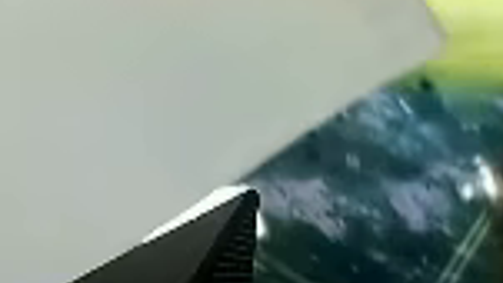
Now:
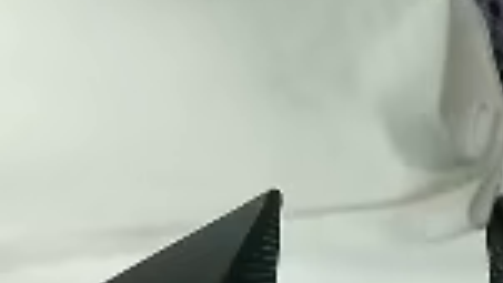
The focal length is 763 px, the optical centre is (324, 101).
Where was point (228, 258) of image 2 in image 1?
on the gripper
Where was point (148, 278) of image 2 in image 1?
on the gripper
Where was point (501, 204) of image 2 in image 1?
on the gripper
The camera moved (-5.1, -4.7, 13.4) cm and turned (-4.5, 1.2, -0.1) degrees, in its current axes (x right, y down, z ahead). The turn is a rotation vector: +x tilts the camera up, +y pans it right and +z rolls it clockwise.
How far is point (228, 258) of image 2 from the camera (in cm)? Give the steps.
Match in image 1: it moves with the camera, so can't triangulate
Estimated depth ≈ 13.1 cm
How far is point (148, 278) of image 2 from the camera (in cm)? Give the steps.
Match in image 1: it moves with the camera, so can't triangulate
Estimated depth ≈ 12.0 cm
